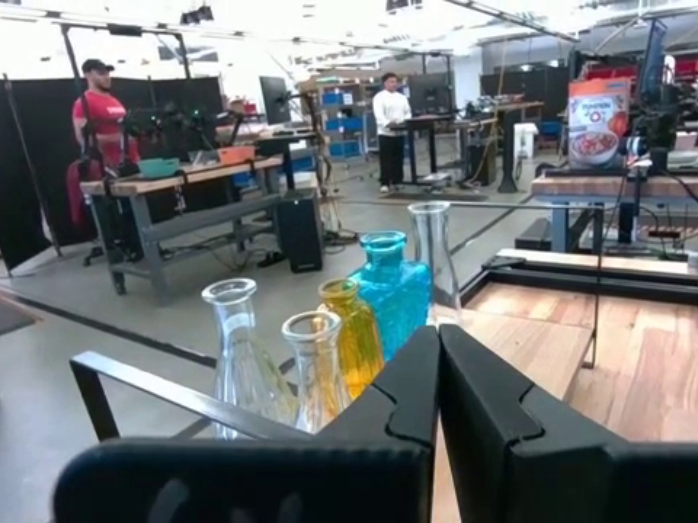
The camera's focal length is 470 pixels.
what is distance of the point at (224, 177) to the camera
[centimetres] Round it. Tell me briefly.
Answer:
From where the picture was taken, the point at (224, 177) is about 396 centimetres away.
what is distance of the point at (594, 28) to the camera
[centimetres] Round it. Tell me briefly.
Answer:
From where the picture was taken, the point at (594, 28) is about 470 centimetres away.
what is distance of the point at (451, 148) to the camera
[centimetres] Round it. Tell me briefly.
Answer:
From where the picture was taken, the point at (451, 148) is about 576 centimetres away.
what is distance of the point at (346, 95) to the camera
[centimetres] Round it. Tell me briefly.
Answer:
From where the picture was taken, the point at (346, 95) is about 552 centimetres away.
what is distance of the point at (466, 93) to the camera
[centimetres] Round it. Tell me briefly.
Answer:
From where the picture was taken, the point at (466, 93) is about 519 centimetres away.
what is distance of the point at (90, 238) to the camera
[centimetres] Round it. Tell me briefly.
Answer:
From where the picture was taken, the point at (90, 238) is about 472 centimetres away.
